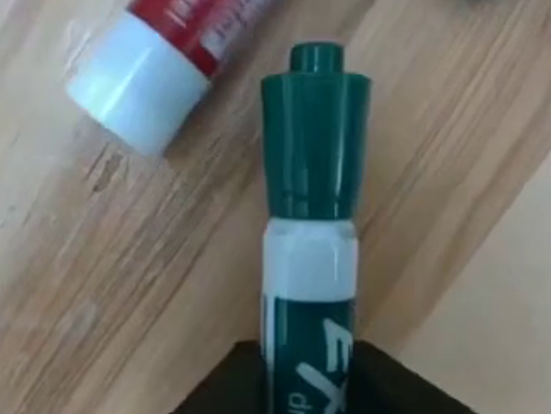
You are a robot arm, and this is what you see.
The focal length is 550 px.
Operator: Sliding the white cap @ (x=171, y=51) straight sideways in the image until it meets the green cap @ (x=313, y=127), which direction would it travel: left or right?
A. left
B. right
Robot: B. right
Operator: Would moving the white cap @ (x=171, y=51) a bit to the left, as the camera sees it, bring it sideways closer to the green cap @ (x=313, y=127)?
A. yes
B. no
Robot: B. no
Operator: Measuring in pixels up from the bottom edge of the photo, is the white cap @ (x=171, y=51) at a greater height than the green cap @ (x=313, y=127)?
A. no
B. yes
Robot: B. yes
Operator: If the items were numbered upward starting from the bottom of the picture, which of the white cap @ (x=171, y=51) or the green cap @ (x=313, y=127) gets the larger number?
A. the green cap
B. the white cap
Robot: B. the white cap
